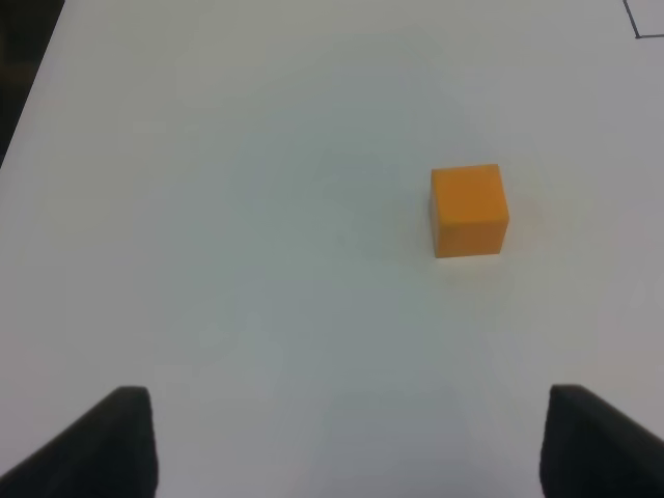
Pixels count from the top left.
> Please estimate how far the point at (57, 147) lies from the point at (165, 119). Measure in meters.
About 0.081m.
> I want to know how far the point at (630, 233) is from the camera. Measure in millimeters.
The depth is 393mm.
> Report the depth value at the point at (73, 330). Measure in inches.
I'd say 15.5in.
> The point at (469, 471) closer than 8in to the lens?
no
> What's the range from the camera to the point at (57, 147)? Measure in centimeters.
It's about 47.0cm away.
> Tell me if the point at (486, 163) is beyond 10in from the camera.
yes
